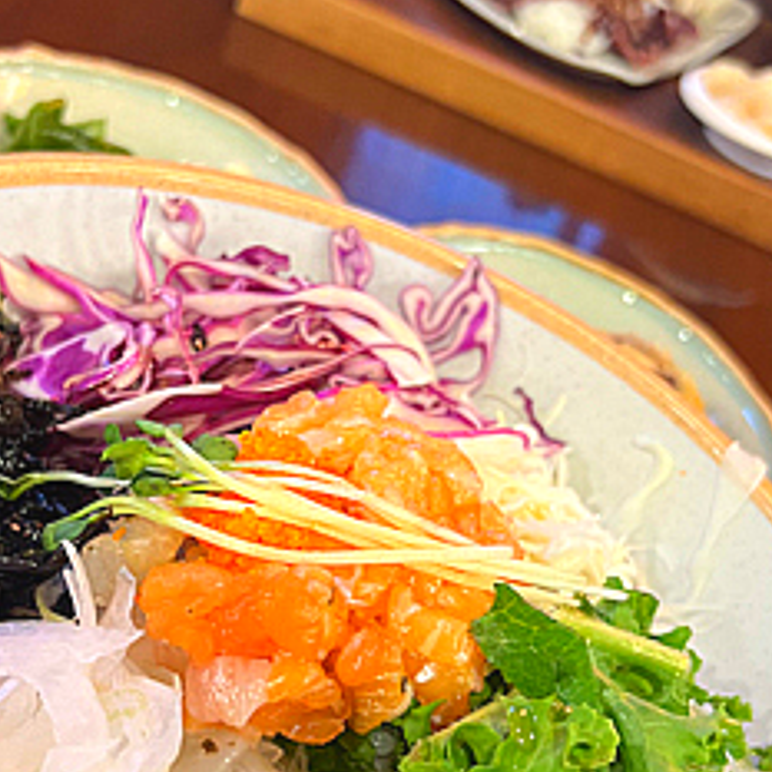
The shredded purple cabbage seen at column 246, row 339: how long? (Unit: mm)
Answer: 114 millimetres
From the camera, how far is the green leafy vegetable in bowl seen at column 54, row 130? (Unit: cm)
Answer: 46.7 centimetres
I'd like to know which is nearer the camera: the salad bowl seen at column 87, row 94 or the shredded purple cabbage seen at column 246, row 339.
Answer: the shredded purple cabbage
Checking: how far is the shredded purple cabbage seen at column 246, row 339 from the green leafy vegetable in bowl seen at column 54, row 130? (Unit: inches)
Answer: 4.6 inches
